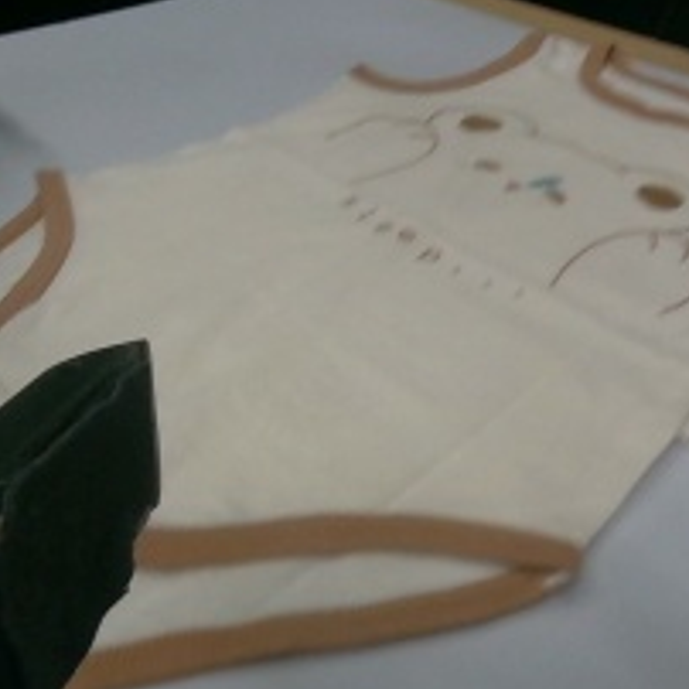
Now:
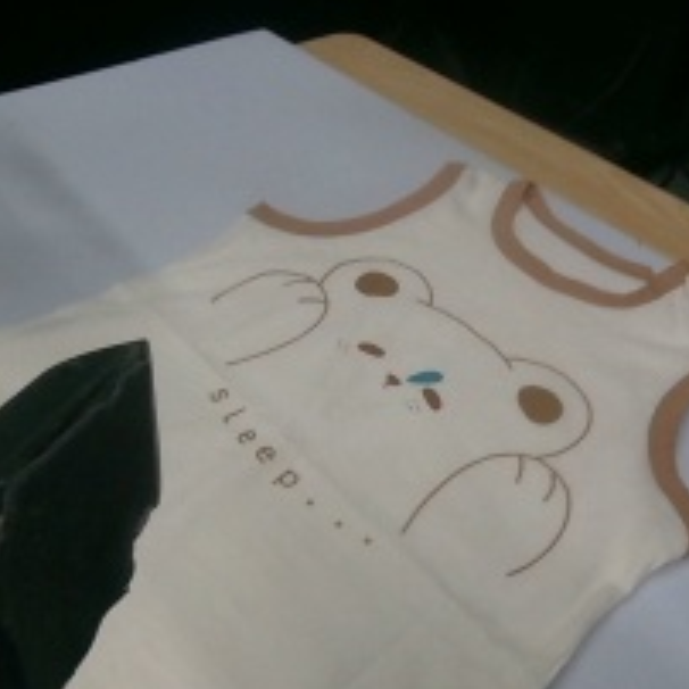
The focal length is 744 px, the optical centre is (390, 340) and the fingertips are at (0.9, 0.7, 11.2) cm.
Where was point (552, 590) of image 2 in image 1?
out of view
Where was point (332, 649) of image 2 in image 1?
[505, 366]
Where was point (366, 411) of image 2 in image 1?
[493, 207]
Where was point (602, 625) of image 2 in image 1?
out of view
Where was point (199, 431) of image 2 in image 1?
[336, 227]
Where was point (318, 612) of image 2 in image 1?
[485, 342]
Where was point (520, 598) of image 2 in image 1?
[678, 326]
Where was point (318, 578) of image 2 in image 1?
[478, 320]
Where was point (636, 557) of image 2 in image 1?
out of view
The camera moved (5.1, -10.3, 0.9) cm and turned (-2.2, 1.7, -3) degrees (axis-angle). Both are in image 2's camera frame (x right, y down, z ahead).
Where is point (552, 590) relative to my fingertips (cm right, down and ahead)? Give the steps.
In image 1: out of view, so can't triangulate
Estimated depth ≈ 26.9 cm
Right of the camera = (x − centre x) × depth ÷ focal length = (552 − 390) × 26.9 ÷ 744 = 5.9 cm
Down from the camera = (y − centre y) × depth ÷ focal length = (590 − 340) × 26.9 ÷ 744 = 9.0 cm
Offset = (right, down, depth) − fingertips = (5.9, 9.0, 26.9) − (0.9, 0.7, 11.2) = (5.0, 8.3, 15.7) cm
If I closed now, would that point be between the fingertips? no
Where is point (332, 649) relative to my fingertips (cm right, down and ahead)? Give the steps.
In image 1: (505, 366)
Lens distortion: small
Without the rotation = (505, 366) rotated by (2.2, -1.7, 3) degrees = (482, 343)
Parallax in y = 343 − 649 = -306 px
Pixels from centre = 343 − 340 = 3 px
Depth = (focal length × move down − pixels from centre × move ahead) ÷ parallax = (744 × (-10.3) − 3 × 0.9) ÷ (-306) = (-7663.2 − 2.7) ÷ (-306) = -7665.9 ÷ (-306) = 25.1 cm
Right of the camera = (x − centre x) × depth ÷ focal length = (332 − 390) × 25.1 ÷ 744 = -2.0 cm
Down from the camera = (y − centre y) × depth ÷ focal length = (649 − 340) × 25.1 ÷ 744 = 10.4 cm
Offset = (right, down, depth) − fingertips = (-2.0, 10.4, 25.1) − (0.9, 0.7, 11.2) = (-2.9, 9.7, 13.9) cm
If I closed now, would that point be between the fingertips? no
